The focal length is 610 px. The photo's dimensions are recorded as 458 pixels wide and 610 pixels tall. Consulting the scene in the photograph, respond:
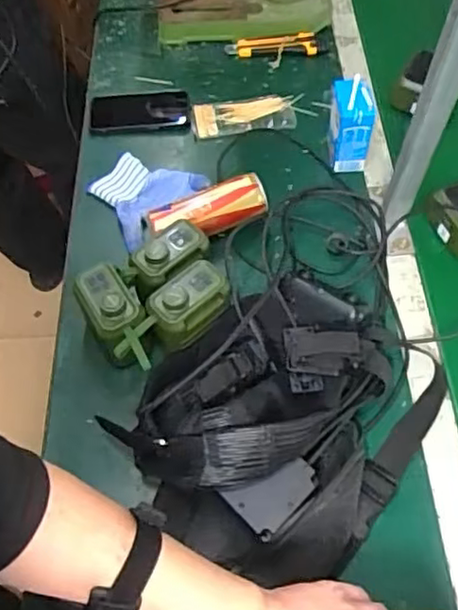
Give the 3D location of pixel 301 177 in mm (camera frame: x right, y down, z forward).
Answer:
(100, -178, 843)

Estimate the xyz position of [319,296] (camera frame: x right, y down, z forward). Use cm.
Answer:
(9.9, -1.1, 67.9)

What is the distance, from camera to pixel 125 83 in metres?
0.928

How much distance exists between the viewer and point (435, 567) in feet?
1.963

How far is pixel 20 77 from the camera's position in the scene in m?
0.874

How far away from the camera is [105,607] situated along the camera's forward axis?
17.25 inches

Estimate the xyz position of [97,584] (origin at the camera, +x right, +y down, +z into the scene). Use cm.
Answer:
(-8.9, 18.6, 42.7)

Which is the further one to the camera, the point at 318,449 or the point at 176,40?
the point at 176,40

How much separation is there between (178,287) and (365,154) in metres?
0.341

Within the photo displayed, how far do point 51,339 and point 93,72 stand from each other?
0.843 metres

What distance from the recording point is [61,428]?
0.671m

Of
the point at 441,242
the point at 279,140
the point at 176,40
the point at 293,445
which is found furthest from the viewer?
the point at 176,40

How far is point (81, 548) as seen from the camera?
1.366 feet

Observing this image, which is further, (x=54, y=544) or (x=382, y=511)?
(x=382, y=511)

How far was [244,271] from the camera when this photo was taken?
2.533ft

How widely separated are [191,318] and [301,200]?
25.3 centimetres

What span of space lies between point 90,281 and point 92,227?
0.220 metres

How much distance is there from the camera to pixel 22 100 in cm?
89.2

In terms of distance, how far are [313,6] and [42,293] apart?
1.038 metres

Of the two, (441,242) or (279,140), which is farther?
(279,140)

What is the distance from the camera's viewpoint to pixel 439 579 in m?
0.594

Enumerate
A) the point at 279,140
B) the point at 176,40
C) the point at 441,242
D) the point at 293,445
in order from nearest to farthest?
the point at 293,445, the point at 441,242, the point at 279,140, the point at 176,40

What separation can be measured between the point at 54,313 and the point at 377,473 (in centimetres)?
120.6
